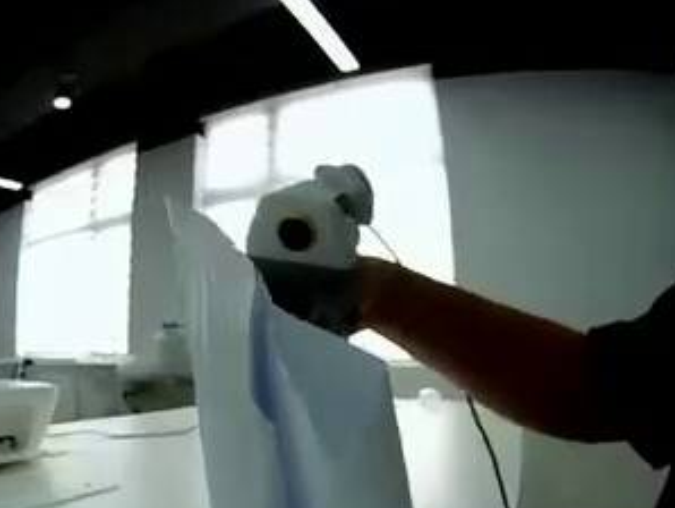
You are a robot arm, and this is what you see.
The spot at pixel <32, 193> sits 425.5 centimeters from the camera.
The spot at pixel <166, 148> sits 357.5 centimeters from the camera.
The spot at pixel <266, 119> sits 336.1 centimeters from the camera.
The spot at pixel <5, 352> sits 394.9 centimeters from the camera.
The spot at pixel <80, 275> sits 373.1 centimeters from the camera.
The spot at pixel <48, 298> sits 383.6 centimeters from the camera.
